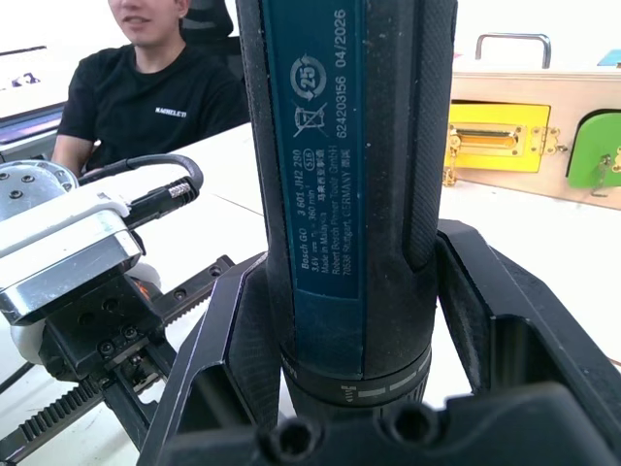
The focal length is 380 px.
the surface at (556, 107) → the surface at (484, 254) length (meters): 0.362
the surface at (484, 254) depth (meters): 0.071
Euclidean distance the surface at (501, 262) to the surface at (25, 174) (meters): 0.179
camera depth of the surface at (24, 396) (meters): 0.194
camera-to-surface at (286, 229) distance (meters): 0.068
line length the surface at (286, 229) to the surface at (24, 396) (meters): 0.210
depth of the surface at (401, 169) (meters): 0.061
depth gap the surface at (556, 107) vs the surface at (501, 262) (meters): 0.282
